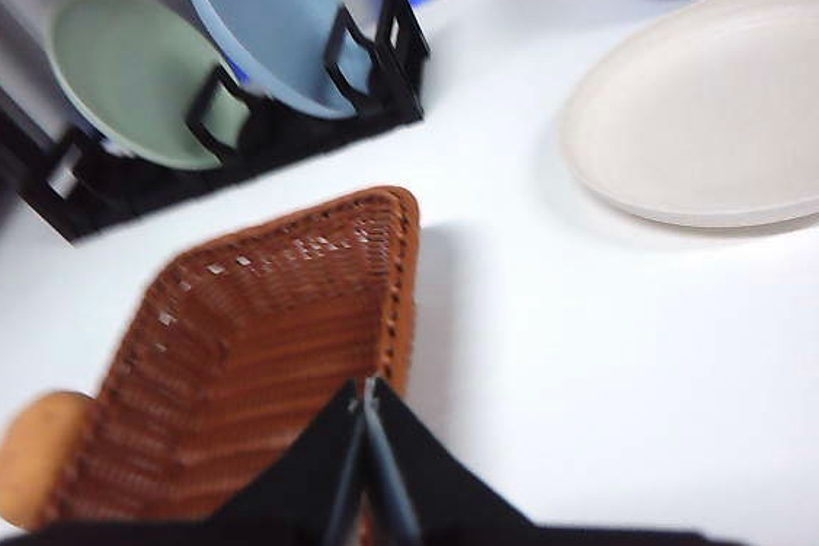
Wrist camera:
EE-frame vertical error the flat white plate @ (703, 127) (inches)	0.5 up
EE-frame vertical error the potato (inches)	6.7 down
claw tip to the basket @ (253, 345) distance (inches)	12.4
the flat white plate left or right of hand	right
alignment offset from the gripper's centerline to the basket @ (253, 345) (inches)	2.9 left and 5.1 down
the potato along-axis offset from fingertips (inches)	8.2
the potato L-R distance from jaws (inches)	7.6 left
